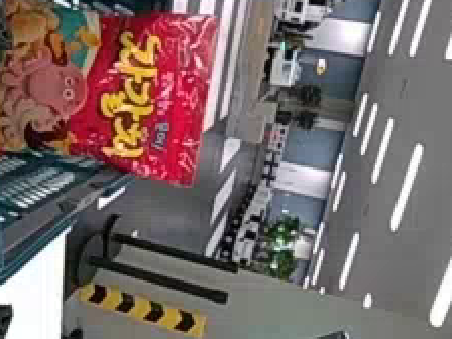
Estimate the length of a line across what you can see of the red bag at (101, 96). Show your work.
True size ≈ 13.8 cm
Edges: (94, 155), (111, 17)
Size in pixels = √((111 − 94)² + (155 − 17)²) = 139 px
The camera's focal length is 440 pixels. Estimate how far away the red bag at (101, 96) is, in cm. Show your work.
Depth = focal length × true size ÷ size in pixels = 440 × 13.8 ÷ 139 = 43.7 cm
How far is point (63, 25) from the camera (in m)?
0.41
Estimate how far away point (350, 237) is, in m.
9.32
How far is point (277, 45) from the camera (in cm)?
855.5
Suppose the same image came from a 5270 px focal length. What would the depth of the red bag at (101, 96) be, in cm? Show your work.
Depth = focal length × true size ÷ size in pixels = 5270 × 13.8 ÷ 139 = 523.2 cm
